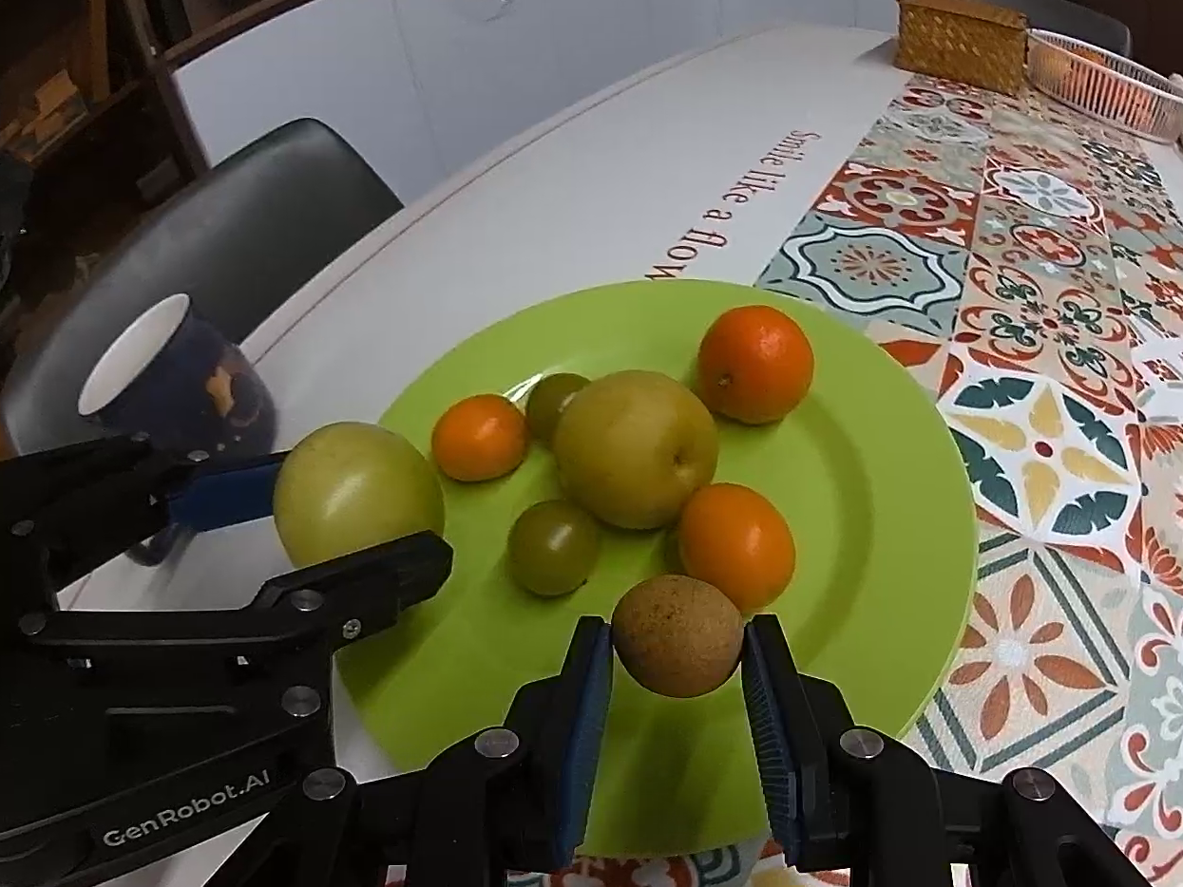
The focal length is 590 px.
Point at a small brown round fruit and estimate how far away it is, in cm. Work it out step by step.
Location: (676, 629)
Opposite edges: (677, 575), (677, 697)
Apparent size = 697 − 575 = 122 px
Actual size ≈ 2.5 cm
Depth = focal length × actual size / apparent size = 590 × 2.5 / 122 = 12.1 cm
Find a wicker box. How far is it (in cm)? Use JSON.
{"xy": [971, 42], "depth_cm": 47.3}
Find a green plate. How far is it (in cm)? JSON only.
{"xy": [860, 470], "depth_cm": 18.9}
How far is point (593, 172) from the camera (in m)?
0.383
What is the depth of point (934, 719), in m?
0.149
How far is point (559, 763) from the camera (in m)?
0.071
